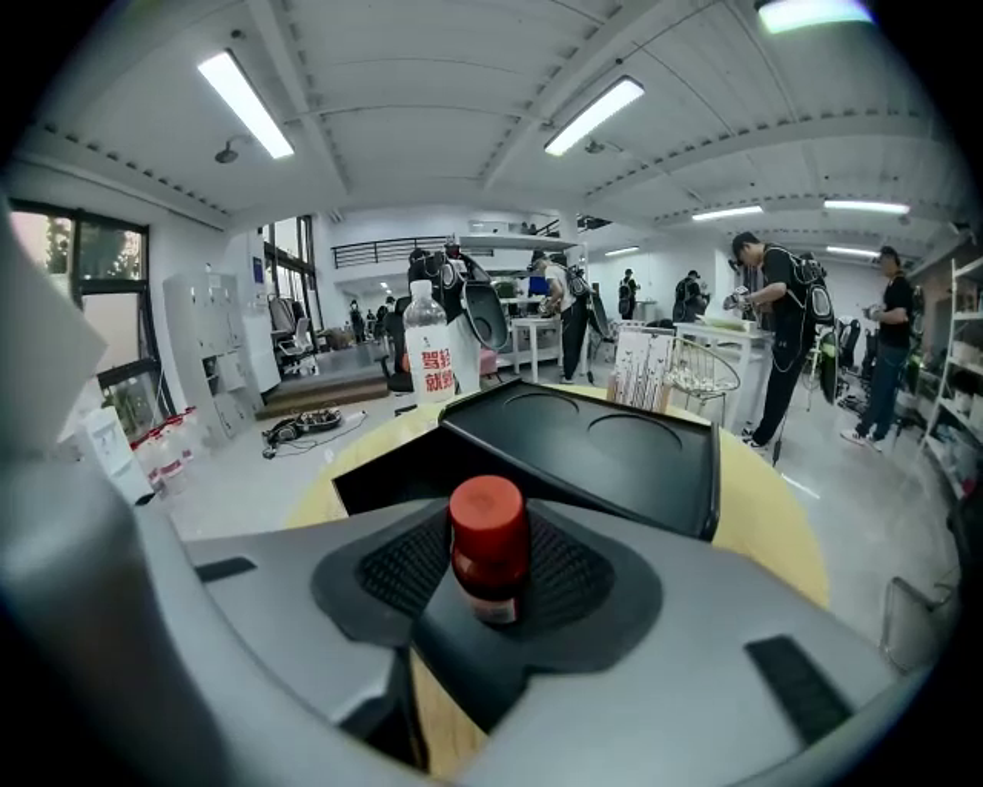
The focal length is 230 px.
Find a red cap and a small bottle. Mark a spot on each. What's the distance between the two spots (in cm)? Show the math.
Red cap: pixel (486, 504), depth: about 9.0 cm
Small bottle: pixel (424, 320), depth: about 30.7 cm
Difference in the image plane: about 16.7 cm
Depth difference = 30.7 - 9.0 = 21.7 cm
Distance = sqrt(difference in the image plane^2 + depth difference^2) = sqrt(16.7^2 + 21.7^2) = 27.4 cm
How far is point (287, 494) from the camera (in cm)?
115.8
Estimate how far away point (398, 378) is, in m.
1.71
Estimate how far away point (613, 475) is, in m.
0.14
